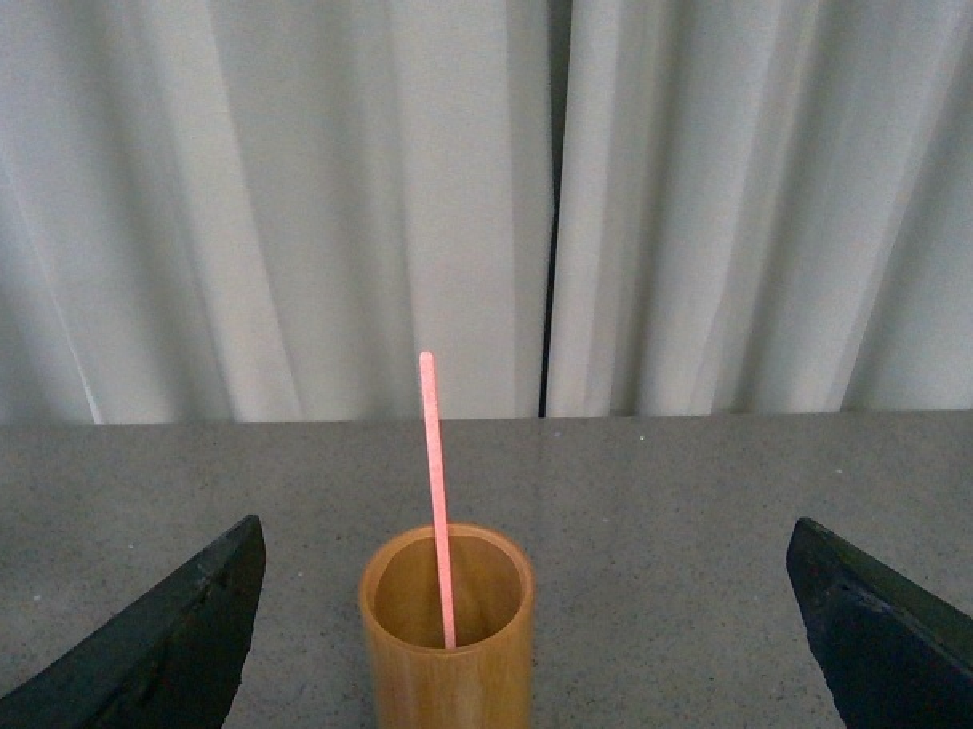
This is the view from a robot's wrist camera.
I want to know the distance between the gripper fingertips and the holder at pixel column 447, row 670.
18.6 centimeters
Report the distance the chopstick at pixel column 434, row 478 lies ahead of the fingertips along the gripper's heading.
17.2 centimeters
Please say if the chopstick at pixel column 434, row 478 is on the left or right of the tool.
left
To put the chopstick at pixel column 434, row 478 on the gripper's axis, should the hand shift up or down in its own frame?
down
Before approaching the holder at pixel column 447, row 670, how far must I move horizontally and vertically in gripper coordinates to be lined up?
left: 1.4 centimeters, down: 16.0 centimeters
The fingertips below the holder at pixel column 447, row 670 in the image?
no
